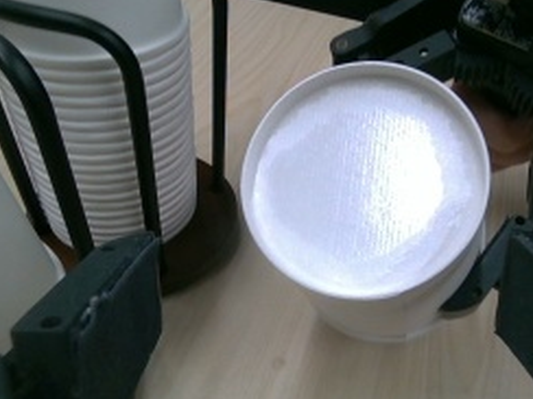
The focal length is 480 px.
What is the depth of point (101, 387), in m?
0.071
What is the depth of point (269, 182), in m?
0.112
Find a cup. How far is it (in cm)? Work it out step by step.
Pixel: (365, 168)
Edge pixels: (291, 277), (464, 105)
Span in pixels = √((464 − 291)² + (277 − 105)²) = 244 px
True span ≈ 5.2 cm
Distance from the camera = focal length × true span / span in pixels = 480 × 5.2 / 244 = 10.2 cm
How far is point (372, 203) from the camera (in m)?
0.105
